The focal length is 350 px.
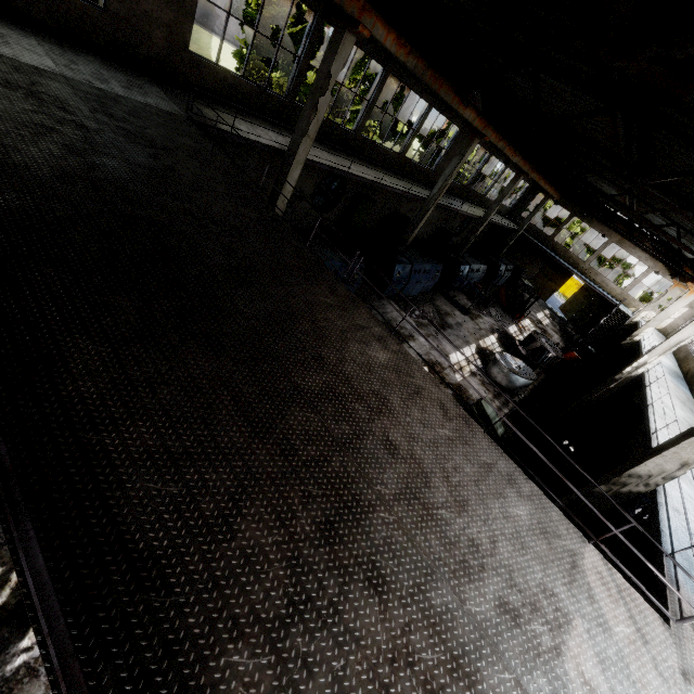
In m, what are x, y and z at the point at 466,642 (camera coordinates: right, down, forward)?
(0.99, 2.45, 2.88)

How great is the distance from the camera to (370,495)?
3.43 m

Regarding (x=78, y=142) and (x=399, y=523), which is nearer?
(x=399, y=523)

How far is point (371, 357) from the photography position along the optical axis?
5180 millimetres

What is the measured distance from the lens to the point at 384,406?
452 cm

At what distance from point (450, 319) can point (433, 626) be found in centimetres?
1771

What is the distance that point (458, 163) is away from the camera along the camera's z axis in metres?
17.5

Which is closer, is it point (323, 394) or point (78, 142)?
point (323, 394)

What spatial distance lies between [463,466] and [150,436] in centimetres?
359

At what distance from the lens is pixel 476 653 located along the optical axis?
285 centimetres

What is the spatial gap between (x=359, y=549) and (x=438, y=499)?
4.09ft

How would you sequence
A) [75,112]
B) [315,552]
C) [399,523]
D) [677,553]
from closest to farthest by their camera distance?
1. [315,552]
2. [399,523]
3. [677,553]
4. [75,112]

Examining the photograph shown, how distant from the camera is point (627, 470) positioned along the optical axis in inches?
277

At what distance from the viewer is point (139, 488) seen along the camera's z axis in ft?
8.18

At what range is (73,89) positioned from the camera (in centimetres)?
662

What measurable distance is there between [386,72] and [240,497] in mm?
17420

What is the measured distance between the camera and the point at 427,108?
17594 millimetres

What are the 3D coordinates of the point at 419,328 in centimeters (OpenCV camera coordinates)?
(344, -90, 1653)

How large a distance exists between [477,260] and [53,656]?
2723 cm

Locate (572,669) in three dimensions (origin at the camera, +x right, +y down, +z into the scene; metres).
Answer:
(2.06, 2.95, 3.18)

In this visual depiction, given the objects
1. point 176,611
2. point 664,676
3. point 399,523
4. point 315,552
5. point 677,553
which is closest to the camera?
point 176,611

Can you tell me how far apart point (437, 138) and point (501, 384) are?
1154 inches

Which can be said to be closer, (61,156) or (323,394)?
(323,394)
